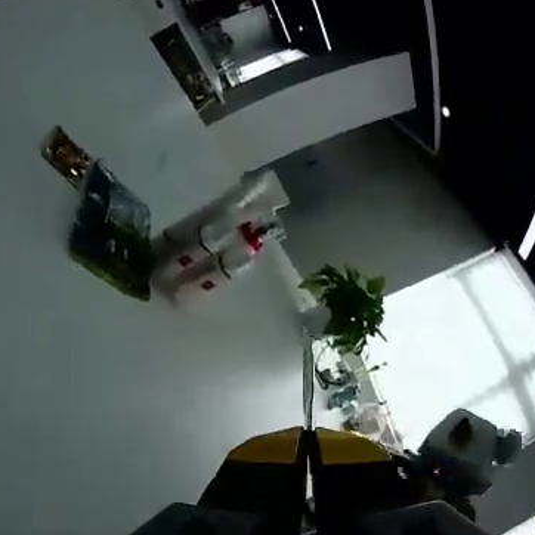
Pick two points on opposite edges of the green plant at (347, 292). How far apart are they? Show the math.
Real size ≈ 31.1 cm
Opposite edges: (335, 267), (369, 336)
Apparent size = √((369 - 335)² + (336 - 267)²) = 77 px
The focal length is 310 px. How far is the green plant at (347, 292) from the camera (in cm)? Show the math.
Depth = focal length × real size / apparent size = 310 × 31.1 / 77 = 125.2 cm
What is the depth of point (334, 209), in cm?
320.7
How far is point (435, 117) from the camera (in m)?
2.69
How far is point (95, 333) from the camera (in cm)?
21.6
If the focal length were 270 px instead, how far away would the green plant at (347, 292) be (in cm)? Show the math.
Depth = focal length × real size / apparent size = 270 × 31.1 / 77 = 109.1 cm
